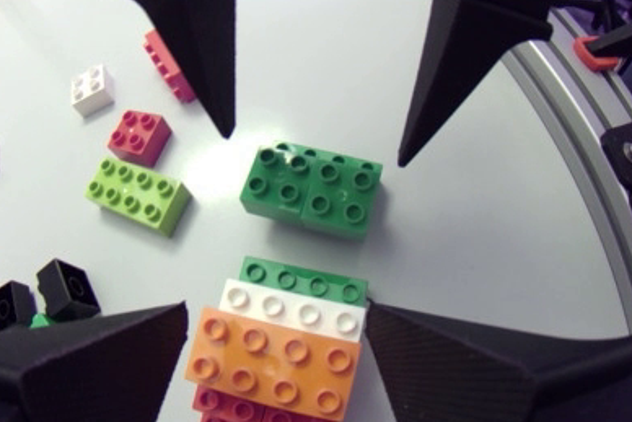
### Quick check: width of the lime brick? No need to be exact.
3 centimetres

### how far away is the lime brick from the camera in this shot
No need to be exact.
21 centimetres.

